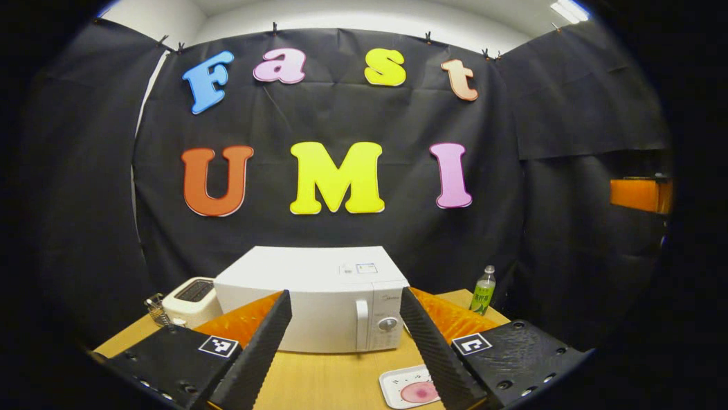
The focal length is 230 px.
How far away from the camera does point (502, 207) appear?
82.4 centimetres

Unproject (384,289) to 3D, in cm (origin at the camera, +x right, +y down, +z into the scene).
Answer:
(3.9, 17.5, 37.5)

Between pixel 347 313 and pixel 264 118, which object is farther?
pixel 264 118

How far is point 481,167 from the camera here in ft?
2.70

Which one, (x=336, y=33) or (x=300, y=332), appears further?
(x=336, y=33)

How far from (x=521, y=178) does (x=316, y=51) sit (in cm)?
110.2

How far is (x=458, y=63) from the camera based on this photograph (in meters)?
0.80

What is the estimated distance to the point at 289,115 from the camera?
72.3cm

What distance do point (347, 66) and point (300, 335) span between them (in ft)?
3.38

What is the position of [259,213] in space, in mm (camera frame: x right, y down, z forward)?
(-364, 37, 709)

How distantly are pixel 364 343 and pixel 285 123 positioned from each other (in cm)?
81.0

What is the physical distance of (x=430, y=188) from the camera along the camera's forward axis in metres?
0.81

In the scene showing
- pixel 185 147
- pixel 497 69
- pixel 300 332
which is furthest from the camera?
pixel 497 69

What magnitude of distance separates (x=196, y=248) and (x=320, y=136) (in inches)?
26.54

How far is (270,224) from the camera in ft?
2.36

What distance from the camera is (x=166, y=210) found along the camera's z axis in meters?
0.59

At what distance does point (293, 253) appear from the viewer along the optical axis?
55.0 cm

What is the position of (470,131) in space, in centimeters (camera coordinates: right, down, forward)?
(45.5, -34.1, 80.6)

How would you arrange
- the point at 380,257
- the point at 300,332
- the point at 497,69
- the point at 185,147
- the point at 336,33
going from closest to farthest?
the point at 300,332 → the point at 380,257 → the point at 185,147 → the point at 336,33 → the point at 497,69

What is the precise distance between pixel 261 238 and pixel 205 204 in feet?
0.84

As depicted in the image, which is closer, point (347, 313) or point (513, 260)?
point (347, 313)

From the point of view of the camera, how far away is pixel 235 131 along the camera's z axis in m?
0.68

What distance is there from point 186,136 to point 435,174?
99.1 centimetres
